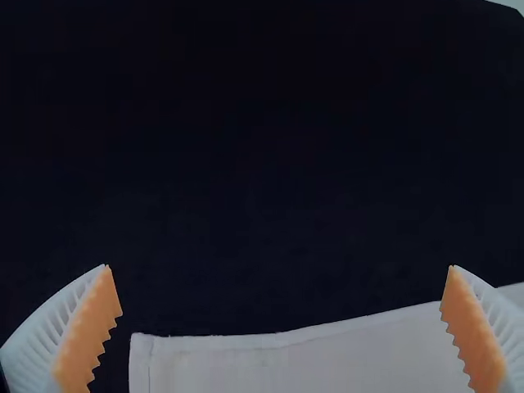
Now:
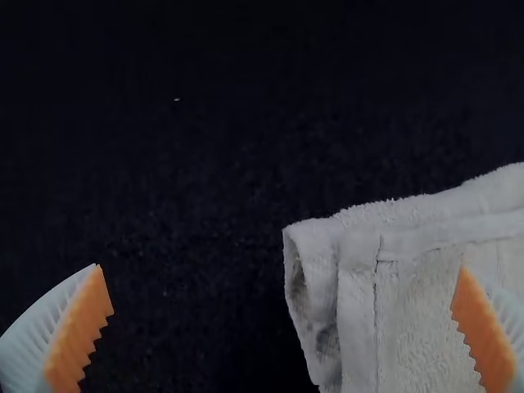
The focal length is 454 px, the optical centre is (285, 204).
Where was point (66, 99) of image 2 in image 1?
out of view
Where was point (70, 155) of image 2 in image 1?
out of view
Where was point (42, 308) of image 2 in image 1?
on the gripper
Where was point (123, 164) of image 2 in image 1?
out of view
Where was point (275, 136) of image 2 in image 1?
out of view
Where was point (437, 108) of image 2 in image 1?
out of view
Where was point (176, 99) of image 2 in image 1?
out of view
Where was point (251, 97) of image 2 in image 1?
out of view
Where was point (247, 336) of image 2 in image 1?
out of view
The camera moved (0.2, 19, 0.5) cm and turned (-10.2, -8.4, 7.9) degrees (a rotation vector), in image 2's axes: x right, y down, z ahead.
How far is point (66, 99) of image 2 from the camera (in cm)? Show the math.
In image 1: out of view, so can't triangulate
Estimated depth ~ 23.3 cm
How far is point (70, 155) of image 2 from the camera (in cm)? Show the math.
In image 1: out of view, so can't triangulate
Estimated depth ~ 21.9 cm
